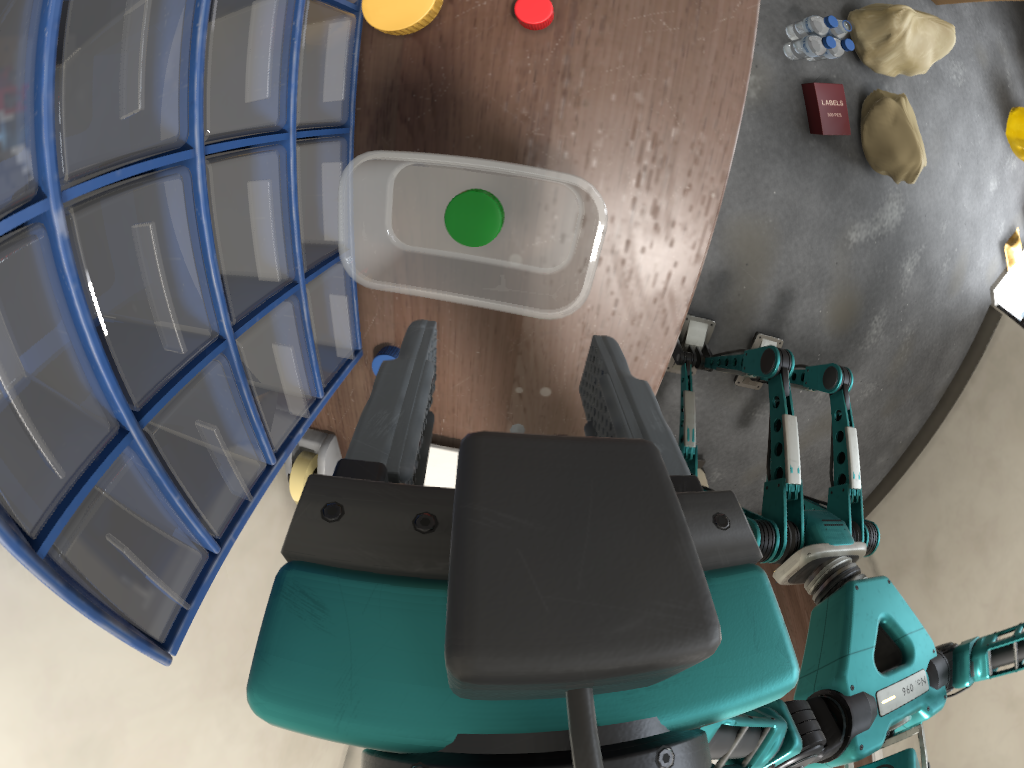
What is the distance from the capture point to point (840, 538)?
0.51 meters

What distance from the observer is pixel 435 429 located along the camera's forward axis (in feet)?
1.28

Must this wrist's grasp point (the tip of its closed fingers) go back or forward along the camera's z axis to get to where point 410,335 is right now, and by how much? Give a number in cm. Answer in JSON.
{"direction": "back", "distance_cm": 2.3}

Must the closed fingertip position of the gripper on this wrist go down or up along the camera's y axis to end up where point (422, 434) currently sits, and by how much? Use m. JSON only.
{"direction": "down", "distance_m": 0.028}

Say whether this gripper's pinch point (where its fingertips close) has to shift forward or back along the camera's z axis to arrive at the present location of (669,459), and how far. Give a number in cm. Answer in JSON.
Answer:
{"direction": "back", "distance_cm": 5.9}

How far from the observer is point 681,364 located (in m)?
1.08

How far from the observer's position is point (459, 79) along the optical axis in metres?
0.20

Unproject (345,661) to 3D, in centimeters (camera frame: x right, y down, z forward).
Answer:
(-2.4, 4.0, 4.3)

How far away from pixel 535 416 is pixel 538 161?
0.730 feet

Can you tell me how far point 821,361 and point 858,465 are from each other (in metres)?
0.69

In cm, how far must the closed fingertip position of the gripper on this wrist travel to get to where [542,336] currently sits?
16.0

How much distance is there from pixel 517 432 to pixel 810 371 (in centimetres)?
104.7

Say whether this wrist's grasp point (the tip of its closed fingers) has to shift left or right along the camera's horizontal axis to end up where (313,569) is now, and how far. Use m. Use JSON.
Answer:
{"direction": "left", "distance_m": 0.033}

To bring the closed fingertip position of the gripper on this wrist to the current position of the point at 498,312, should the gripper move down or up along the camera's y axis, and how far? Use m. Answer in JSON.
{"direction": "up", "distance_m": 0.045}

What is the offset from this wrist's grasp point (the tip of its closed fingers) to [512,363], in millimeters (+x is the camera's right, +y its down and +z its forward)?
(0, -6, 174)

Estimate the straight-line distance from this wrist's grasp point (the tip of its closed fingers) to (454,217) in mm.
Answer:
141

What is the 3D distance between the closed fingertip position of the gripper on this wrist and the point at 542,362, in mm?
172

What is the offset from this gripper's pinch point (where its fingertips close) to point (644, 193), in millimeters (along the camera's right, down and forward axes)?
(91, -120, 79)

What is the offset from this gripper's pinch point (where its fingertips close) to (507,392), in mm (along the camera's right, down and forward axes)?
(-4, 19, 193)

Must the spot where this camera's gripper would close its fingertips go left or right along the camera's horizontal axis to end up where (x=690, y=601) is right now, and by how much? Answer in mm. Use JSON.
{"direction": "right", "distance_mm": 20}
